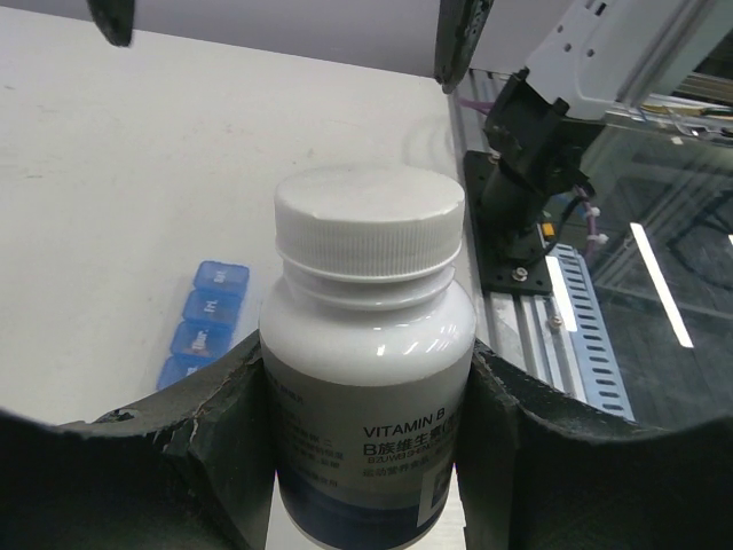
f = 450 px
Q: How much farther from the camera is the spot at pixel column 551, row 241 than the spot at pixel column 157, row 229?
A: 7.2 cm
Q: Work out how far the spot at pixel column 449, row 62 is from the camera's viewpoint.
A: 12.3 cm
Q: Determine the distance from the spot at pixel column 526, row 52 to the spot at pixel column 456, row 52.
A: 63.4 cm
